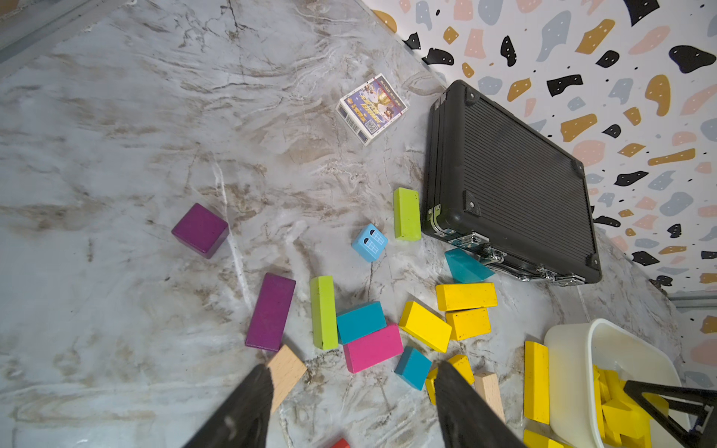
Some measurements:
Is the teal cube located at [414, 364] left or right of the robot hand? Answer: Relative to my fingers, the teal cube located at [414, 364] is on my right.
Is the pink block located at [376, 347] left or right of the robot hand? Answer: Relative to my fingers, the pink block located at [376, 347] is on my right.
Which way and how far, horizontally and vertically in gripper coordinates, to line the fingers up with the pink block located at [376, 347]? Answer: To center the pink block located at [376, 347] on the tool axis, the gripper moves 2.3 cm right and 12.3 cm down.
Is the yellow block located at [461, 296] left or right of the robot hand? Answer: Relative to my fingers, the yellow block located at [461, 296] is on my right.
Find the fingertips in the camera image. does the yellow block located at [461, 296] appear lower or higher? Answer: In the camera image, the yellow block located at [461, 296] appears higher than the fingertips.
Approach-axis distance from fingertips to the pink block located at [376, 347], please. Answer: Only counting the approach direction, the pink block located at [376, 347] is forward of the fingertip plane by 11.5 cm.
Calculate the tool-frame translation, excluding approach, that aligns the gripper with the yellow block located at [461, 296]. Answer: To center the yellow block located at [461, 296] on the tool axis, the gripper moves 13.5 cm right and 12.1 cm down.
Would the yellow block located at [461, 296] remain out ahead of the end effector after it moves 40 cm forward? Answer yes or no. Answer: No.
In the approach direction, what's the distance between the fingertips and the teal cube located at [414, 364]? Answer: Counting only the direction the gripper points, the teal cube located at [414, 364] is ahead of the jaw tips by 11.7 cm.
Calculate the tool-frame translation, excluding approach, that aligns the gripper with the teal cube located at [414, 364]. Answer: The sideways and vertical offset from the gripper's axis to the teal cube located at [414, 364] is 6.4 cm right and 14.9 cm down.
